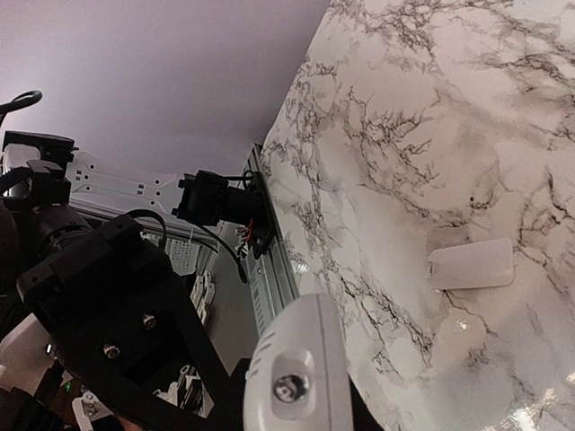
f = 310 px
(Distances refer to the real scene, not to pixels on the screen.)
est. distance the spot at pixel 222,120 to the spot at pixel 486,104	0.572 m
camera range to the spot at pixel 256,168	0.656 m
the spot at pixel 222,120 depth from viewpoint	0.659 m
